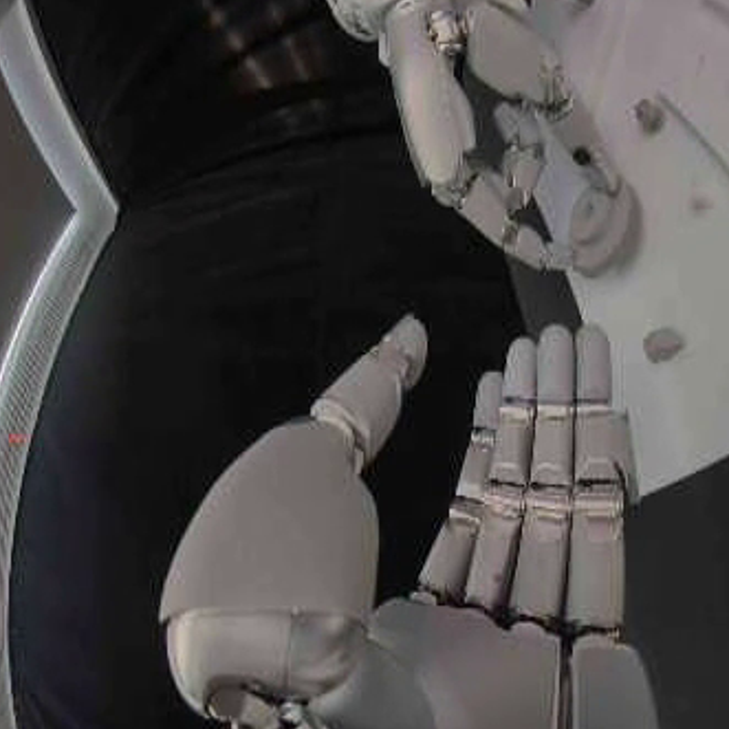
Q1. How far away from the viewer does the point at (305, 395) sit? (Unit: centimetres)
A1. About 66.3 cm from the camera.

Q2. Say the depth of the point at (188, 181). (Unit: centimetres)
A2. The point at (188, 181) sits about 132.0 cm away.

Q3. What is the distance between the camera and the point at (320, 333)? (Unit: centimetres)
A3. The depth is 75.2 cm.

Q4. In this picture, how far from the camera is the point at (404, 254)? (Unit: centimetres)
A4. I'd say 88.8 cm.

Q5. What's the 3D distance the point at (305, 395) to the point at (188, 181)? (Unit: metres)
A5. It's about 1.293 m.

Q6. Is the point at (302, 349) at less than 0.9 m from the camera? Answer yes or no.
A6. Yes.

